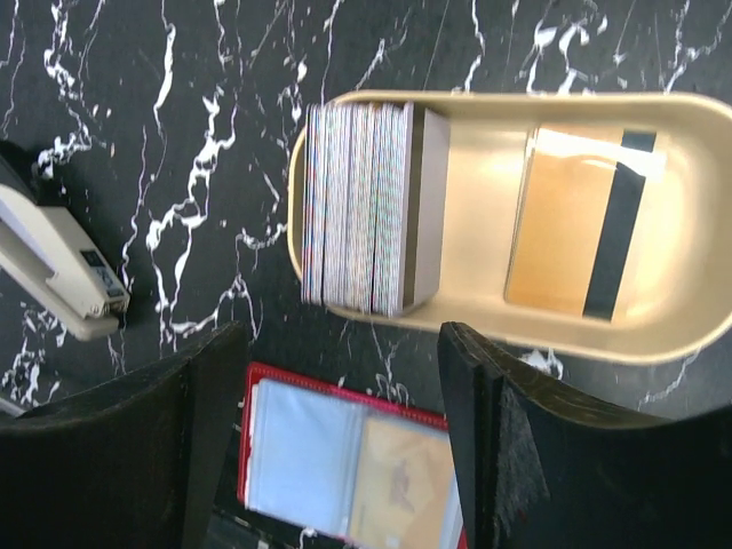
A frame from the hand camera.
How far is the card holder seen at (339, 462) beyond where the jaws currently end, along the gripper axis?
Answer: Looking down the gripper's axis, the fingertips are behind the card holder seen at (339, 462) by 0.2 in.
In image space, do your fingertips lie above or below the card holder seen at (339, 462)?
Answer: The fingertips appear above the card holder seen at (339, 462) in the image.
